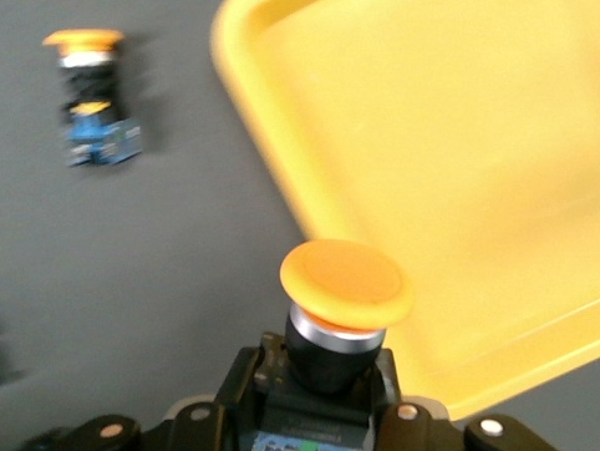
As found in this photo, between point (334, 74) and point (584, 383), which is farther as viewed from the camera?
point (584, 383)

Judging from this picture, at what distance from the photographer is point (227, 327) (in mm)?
368

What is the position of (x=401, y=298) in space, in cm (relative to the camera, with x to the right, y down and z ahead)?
(2.8, 2.0, 13.2)

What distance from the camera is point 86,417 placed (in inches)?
15.53

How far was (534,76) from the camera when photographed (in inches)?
12.07

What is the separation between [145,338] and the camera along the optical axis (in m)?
0.37

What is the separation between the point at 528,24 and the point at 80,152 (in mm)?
294

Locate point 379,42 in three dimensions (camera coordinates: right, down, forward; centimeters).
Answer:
(5.1, -11.7, 30.2)

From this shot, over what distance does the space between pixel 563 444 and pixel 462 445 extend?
0.37 meters

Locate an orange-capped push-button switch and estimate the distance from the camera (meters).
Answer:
[345, 285], 0.134 meters

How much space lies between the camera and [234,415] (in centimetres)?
12.9

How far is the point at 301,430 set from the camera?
14.6 centimetres

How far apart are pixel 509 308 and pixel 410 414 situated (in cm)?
27.9

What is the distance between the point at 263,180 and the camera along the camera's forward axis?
33.3 cm

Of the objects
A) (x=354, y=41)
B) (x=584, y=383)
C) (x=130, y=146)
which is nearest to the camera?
(x=354, y=41)

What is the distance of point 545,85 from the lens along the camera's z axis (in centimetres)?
30.8

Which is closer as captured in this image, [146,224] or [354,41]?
[354,41]

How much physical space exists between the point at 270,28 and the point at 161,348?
0.24 metres
